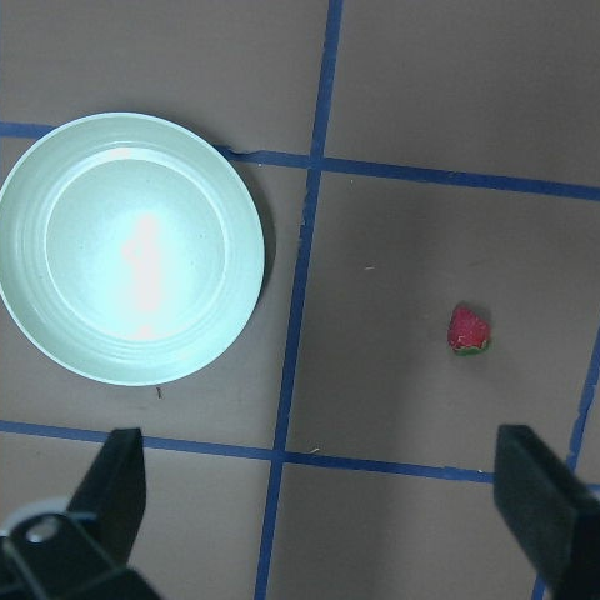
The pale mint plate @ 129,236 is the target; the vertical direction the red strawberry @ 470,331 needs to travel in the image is up.
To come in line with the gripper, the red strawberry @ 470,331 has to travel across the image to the left.
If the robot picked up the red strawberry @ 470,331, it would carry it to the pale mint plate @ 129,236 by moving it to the left in the frame.
